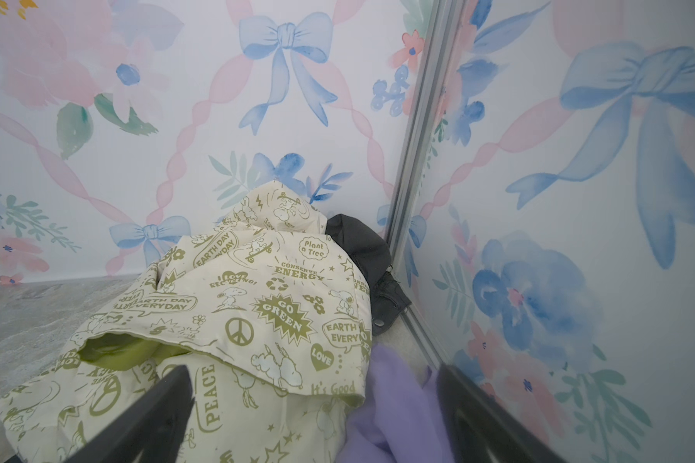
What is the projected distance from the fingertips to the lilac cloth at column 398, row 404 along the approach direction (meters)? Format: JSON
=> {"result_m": 0.096}
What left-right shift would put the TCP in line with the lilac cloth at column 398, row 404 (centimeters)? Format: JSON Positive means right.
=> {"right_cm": 8.5}
